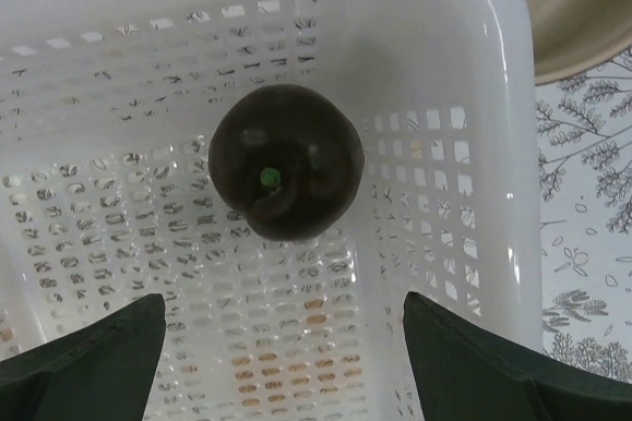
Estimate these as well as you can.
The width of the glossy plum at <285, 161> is 5.8 cm.
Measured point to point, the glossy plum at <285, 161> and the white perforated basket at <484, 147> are 6.7 cm apart.
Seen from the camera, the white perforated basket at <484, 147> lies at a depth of 12.0 cm.
